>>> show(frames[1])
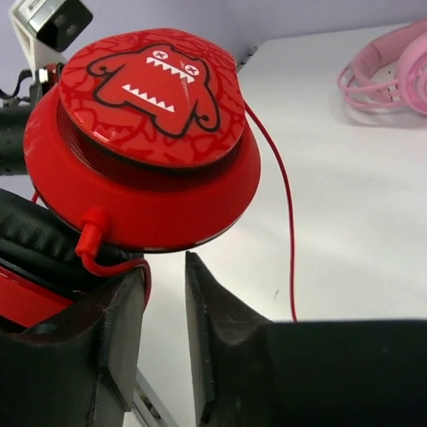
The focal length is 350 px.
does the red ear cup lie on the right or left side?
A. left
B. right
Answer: A
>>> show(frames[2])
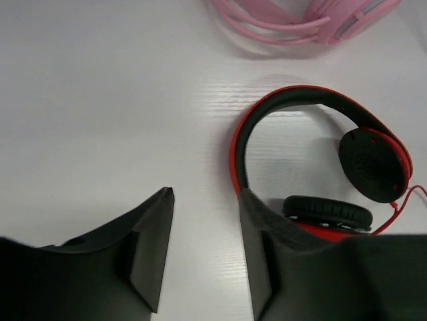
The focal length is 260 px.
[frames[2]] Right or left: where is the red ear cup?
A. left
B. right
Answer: B
